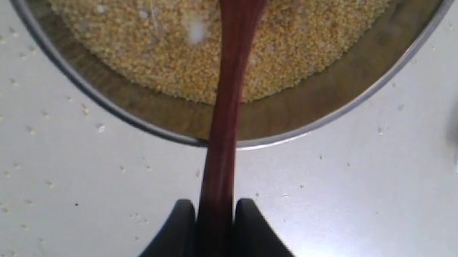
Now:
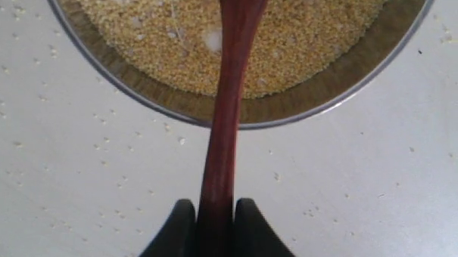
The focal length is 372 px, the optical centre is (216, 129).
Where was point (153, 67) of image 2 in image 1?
[110, 52]
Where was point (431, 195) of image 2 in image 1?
[327, 199]
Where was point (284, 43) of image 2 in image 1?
[263, 49]
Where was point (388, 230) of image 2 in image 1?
[286, 227]
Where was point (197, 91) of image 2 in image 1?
[157, 88]
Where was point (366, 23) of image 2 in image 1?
[345, 46]
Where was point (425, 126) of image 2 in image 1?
[340, 140]
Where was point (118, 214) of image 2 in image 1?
[0, 206]
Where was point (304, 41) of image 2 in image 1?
[283, 52]
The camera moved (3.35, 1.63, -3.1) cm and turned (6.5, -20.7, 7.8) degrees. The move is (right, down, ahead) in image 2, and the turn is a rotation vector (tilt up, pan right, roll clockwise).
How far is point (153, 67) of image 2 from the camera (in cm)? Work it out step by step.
In image 1: (110, 52)
Lens distortion: small
With the camera's turn undone = (110, 52) rotated by (-6.5, 20.7, -7.8) degrees = (241, 103)
Parallax in x = 241 − 153 = 88 px
Pixels from centre = 241 − 216 = 25 px
Depth = (focal length × move right − pixels from centre × move ahead) ÷ parallax = (372 × 3.35 − 25 × (-3.1)) ÷ 88 = (1246.2 − (-77.5)) ÷ 88 = 1323.7 ÷ 88 = 15.0 cm
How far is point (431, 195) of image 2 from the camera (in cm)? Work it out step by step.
In image 1: (327, 199)
Lens distortion: small
With the camera's turn undone = (327, 199) rotated by (-6.5, 20.7, -7.8) degrees = (521, 234)
Parallax in x = 521 − 431 = 90 px
Pixels from centre = 521 − 216 = 305 px
Depth = (focal length × move right − pixels from centre × move ahead) ÷ parallax = (372 × 3.35 − 305 × (-3.1)) ÷ 90 = (1246.2 − (-945.5)) ÷ 90 = 2191.7 ÷ 90 = 24.4 cm
